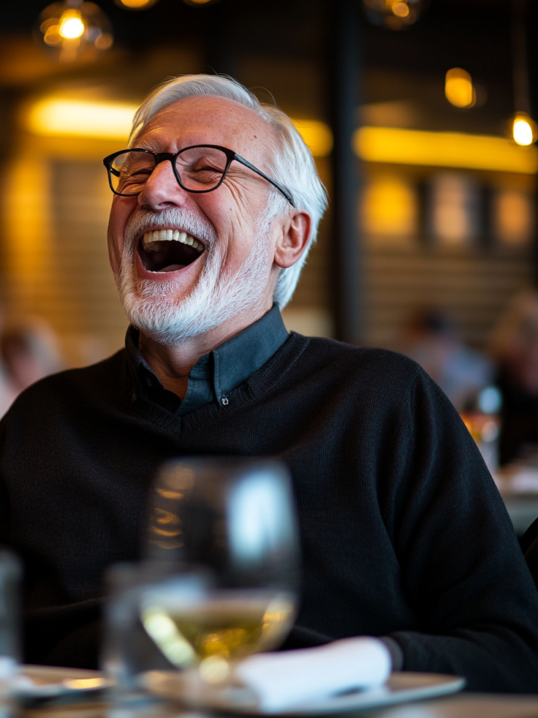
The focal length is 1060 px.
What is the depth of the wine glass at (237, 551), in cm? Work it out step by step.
Edges: (216, 458), (216, 681)
Real size ~ 14.9 cm
Size in the image = 681 - 458 = 223 px
Depth = focal length * real size / size in the image = 1060 * 14.9 / 223 = 70.8 cm
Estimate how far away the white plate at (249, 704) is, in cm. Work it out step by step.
Edges: (144, 688), (462, 688)
Real size ~ 24.3 cm
Size in the image = 462 - 144 = 318 px
Depth = focal length * real size / size in the image = 1060 * 24.3 / 318 = 81.0 cm
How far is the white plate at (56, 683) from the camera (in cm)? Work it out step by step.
Edges: (15, 681), (109, 682)
Real size ~ 8.0 cm
Size in the image = sqrt((109 - 15)**2 + (682 - 681)**2) = 94 px
Depth = focal length * real size / size in the image = 1060 * 8.0 / 94 = 90.2 cm
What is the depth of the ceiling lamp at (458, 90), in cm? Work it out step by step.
Edges: (460, 68), (460, 107)
Real size ~ 21.8 cm
Size in the image = 107 - 68 = 39 px
Depth = focal length * real size / size in the image = 1060 * 21.8 / 39 = 592.5 cm
